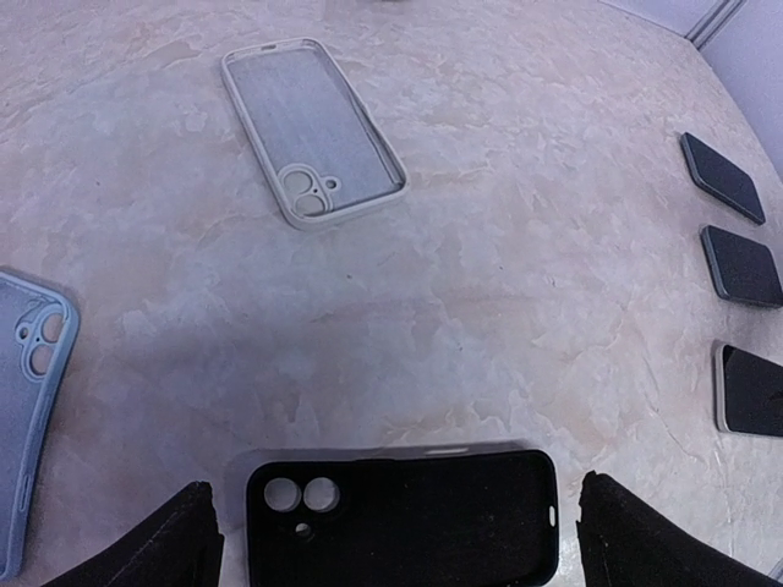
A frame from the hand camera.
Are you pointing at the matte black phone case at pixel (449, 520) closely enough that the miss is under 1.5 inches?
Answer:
No.
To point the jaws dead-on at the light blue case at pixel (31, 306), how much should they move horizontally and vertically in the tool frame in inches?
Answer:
Left: 7.3 inches, up: 0.3 inches.
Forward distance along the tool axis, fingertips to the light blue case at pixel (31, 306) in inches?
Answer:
3.4 inches.
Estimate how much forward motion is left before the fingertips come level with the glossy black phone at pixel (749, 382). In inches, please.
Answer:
5.7 inches.
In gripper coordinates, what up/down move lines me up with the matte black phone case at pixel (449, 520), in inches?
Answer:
Down: 3.6 inches.
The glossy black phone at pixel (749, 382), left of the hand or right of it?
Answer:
Right.
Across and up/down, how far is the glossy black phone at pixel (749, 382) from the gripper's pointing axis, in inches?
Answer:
Right: 11.6 inches, down: 3.8 inches.
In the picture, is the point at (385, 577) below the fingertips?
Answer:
Yes.
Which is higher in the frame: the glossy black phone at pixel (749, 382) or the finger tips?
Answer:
The glossy black phone at pixel (749, 382).
